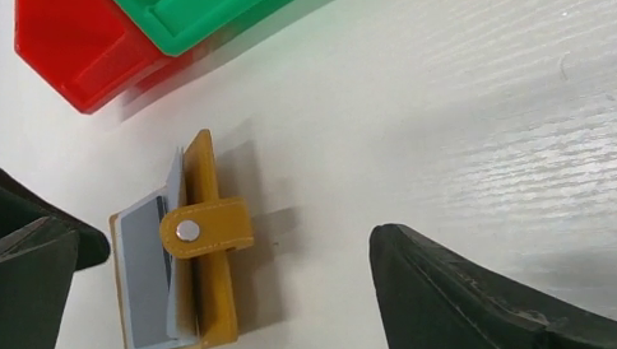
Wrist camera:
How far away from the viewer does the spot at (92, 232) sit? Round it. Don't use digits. Ten inches.
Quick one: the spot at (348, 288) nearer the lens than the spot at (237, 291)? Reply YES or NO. YES.
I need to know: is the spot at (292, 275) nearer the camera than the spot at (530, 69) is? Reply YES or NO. NO.
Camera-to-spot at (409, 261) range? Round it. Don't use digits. Five inches.
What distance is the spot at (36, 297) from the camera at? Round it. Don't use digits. Four inches.
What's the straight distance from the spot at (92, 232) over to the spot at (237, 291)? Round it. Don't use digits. Three inches.
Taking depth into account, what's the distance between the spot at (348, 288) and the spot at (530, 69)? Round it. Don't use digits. Four inches.
